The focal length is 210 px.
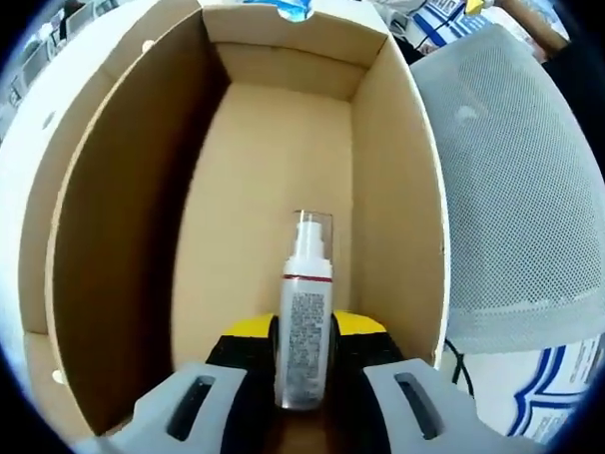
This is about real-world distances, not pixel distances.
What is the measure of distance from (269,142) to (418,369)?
172mm

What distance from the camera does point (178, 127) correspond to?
4.83 inches

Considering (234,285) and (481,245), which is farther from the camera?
(481,245)

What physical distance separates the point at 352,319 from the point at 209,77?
215 mm

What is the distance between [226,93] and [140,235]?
14.7 centimetres

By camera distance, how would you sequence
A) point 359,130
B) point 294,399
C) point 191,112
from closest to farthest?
point 294,399, point 191,112, point 359,130

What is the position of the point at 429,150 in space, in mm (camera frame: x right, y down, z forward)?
(58, -35, 79)

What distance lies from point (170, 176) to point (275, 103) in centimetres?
11.2

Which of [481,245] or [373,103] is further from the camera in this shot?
[481,245]

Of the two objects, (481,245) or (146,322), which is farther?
(481,245)

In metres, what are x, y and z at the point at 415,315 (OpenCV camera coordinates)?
(0.050, 0.040, 0.077)

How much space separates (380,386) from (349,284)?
0.334 ft

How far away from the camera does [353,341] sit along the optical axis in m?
0.076

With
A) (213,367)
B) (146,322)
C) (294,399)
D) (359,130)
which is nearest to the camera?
(213,367)

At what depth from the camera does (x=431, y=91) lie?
0.229m

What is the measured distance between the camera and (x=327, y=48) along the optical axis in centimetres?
12.5

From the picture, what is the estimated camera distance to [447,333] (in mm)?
166

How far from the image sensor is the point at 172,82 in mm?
96

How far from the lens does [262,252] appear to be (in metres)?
0.141

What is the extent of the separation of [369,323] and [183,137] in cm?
17.7

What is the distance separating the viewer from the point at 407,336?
79mm

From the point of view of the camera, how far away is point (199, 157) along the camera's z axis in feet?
0.473

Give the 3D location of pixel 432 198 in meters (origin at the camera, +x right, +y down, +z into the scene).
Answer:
(0.056, -0.012, 0.077)
